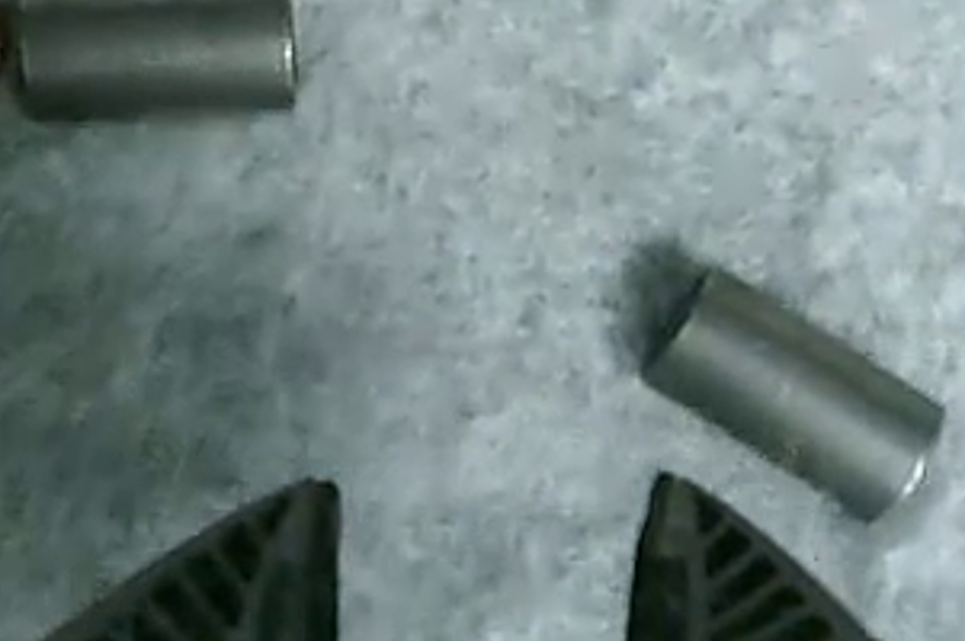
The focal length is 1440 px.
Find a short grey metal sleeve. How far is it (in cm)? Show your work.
Location: (758, 366)
Endpoints: (674, 318), (924, 474)
Size in the image = √((924 - 674)² + (474 - 318)²) = 295 px
True size ≈ 3.5 cm
Depth = focal length × true size / size in the image = 1440 × 3.5 / 295 = 17.1 cm
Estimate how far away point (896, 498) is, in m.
0.177
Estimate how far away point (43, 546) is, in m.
0.176
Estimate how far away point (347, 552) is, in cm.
17.9
